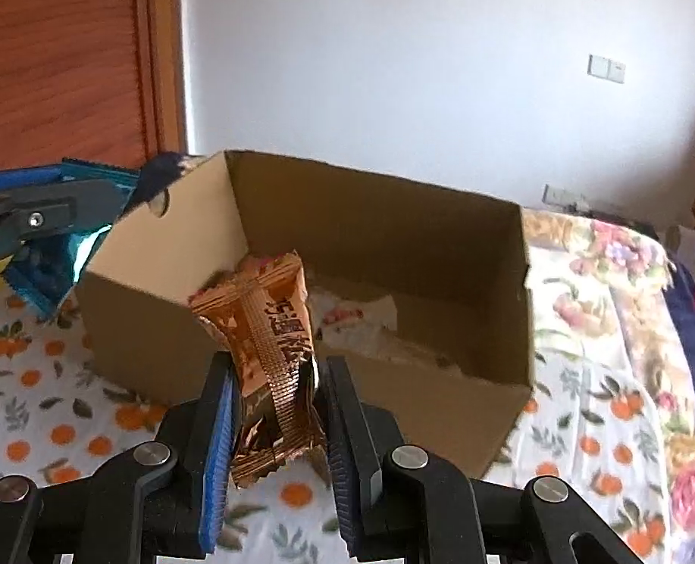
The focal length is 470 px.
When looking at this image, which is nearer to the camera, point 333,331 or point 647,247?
point 333,331

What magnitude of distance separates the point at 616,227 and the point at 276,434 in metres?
1.340

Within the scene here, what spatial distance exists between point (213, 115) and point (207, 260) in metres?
1.985

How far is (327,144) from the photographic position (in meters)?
2.107

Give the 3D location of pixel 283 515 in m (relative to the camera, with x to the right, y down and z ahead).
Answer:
(-0.037, 0.154, 0.277)

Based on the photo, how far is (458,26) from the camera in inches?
65.09

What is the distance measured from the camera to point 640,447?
33.0 centimetres

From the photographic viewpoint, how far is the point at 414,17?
66.01 inches

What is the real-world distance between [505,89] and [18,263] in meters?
1.951

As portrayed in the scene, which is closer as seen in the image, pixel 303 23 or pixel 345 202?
pixel 345 202

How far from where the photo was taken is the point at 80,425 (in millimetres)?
305

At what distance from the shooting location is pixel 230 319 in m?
0.114

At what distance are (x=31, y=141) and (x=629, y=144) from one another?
6.963ft

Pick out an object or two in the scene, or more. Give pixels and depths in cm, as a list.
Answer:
- orange-brown snack packet (270, 350): 11.3 cm

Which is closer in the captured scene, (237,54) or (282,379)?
(282,379)

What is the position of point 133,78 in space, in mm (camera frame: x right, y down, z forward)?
(-542, -525, 1025)

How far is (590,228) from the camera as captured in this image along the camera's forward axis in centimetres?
117.2

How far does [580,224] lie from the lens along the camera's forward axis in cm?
118.1
